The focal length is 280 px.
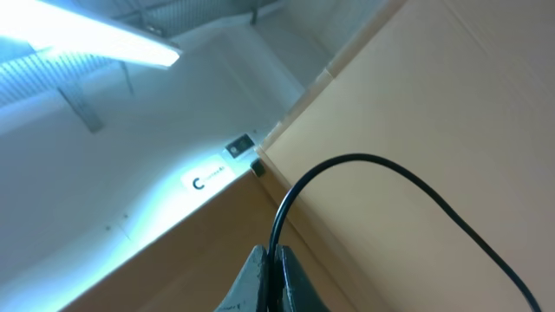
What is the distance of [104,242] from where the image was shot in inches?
81.92

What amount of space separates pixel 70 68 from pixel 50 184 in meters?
0.900

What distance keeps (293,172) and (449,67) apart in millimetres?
617

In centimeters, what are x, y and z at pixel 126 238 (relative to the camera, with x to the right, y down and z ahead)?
(-113.0, 63.6, 212.6)

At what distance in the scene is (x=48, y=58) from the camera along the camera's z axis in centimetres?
201.1

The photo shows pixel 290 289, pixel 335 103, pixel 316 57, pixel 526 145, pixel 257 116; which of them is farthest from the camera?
pixel 316 57

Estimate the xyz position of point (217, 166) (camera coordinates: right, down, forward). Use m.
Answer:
(-0.518, 0.104, 2.541)

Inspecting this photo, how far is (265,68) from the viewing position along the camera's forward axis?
3.163 meters

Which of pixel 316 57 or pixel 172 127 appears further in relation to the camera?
pixel 316 57

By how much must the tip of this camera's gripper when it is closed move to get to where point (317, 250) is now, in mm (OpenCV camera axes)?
(157, 310, 927)

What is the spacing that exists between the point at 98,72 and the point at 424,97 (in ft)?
9.347

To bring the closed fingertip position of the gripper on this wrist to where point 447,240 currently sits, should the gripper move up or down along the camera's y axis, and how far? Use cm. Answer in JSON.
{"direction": "down", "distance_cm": 17.0}

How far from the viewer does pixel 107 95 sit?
2.527m

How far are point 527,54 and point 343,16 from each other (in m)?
2.929

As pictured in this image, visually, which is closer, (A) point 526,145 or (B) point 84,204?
(A) point 526,145

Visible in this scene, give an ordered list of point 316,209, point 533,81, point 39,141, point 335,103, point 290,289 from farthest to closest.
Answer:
point 39,141 → point 316,209 → point 335,103 → point 533,81 → point 290,289

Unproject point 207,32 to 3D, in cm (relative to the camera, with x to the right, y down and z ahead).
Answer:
(-72.3, -132.6, 302.3)

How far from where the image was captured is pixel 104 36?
1650 mm

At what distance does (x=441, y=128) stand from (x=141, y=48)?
2003mm

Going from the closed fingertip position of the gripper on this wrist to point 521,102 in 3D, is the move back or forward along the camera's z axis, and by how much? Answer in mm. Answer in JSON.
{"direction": "forward", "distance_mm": 330}

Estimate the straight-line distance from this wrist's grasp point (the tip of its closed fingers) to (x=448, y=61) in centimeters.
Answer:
51.5

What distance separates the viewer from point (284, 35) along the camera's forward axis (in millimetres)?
3349

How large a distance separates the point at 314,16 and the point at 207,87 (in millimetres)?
1512

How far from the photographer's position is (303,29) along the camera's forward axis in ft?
11.368

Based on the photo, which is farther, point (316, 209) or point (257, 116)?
point (257, 116)

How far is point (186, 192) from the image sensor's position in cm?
239.6

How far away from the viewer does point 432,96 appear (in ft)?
1.709
